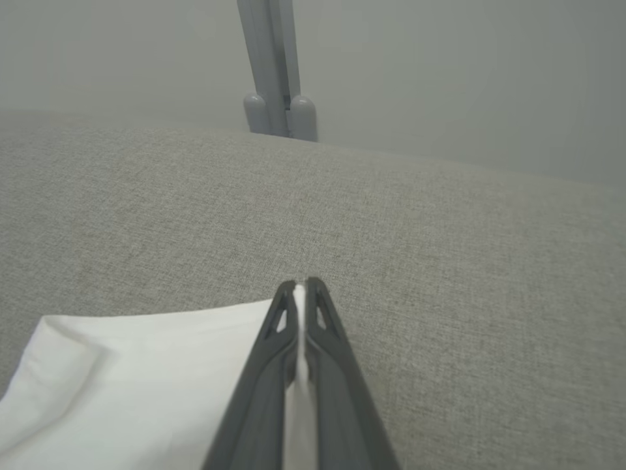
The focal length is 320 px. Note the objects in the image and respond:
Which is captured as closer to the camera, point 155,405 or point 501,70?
point 155,405

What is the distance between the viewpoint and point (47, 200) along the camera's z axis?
19.2 centimetres

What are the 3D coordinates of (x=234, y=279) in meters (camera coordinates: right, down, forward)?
(-0.037, 0.021, 0.152)

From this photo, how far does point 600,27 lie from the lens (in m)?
0.319

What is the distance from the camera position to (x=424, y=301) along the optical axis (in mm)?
145

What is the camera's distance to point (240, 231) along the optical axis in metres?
0.173

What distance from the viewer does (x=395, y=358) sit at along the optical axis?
0.422ft

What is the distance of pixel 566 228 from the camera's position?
17.4cm

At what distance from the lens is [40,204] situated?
19.0 centimetres

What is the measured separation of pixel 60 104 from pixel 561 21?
0.894 m

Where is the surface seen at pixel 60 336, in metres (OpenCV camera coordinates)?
(-0.101, 0.041, 0.122)

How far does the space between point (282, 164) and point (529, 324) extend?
0.160 metres

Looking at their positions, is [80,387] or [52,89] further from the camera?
[52,89]

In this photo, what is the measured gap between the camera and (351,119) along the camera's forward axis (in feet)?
1.644

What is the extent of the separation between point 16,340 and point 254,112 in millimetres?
471

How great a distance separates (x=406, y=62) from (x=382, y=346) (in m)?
0.392

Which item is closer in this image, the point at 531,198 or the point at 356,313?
the point at 356,313

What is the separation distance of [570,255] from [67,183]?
295 mm

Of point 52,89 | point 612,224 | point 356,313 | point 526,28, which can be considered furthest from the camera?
point 52,89

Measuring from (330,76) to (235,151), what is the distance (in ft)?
0.959

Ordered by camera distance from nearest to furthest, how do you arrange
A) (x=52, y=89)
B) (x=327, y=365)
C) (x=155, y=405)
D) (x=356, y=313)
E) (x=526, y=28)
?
1. (x=327, y=365)
2. (x=155, y=405)
3. (x=356, y=313)
4. (x=526, y=28)
5. (x=52, y=89)

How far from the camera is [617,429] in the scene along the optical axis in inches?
4.41

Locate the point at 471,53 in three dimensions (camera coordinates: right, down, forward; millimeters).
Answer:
(184, -210, 378)
